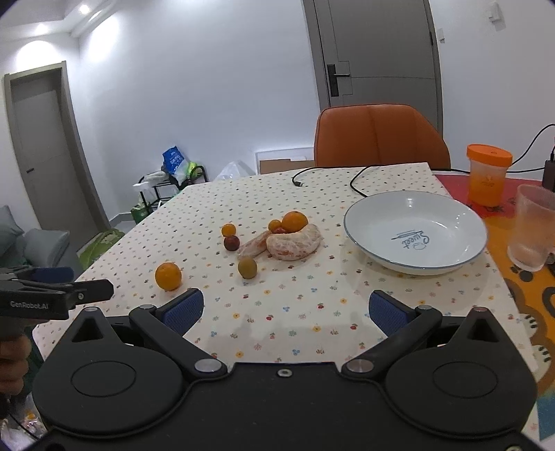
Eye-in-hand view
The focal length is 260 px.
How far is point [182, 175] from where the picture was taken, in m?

1.926

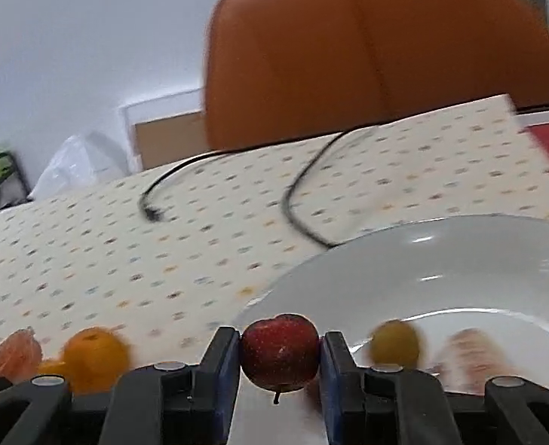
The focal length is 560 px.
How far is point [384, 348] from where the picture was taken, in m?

0.245

